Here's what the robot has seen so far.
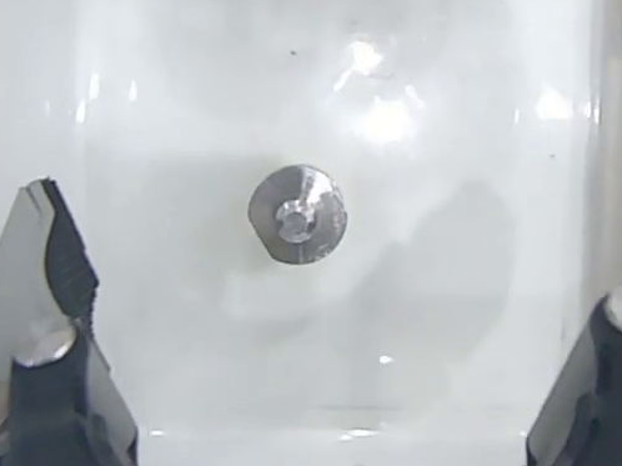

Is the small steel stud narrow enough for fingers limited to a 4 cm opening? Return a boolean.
True
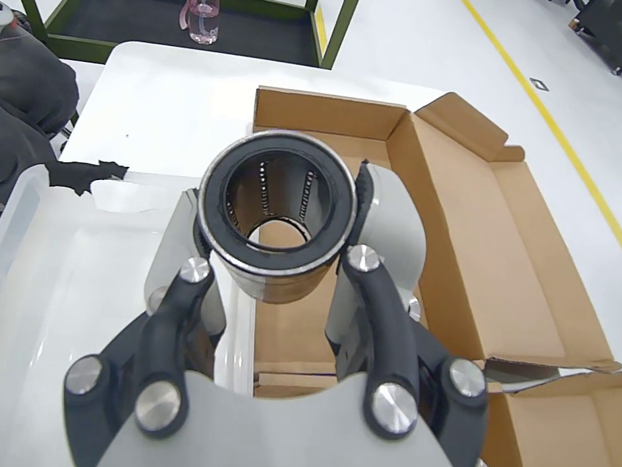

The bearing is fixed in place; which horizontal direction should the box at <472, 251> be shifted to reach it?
Left
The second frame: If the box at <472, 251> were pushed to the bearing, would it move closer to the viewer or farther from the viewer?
Closer
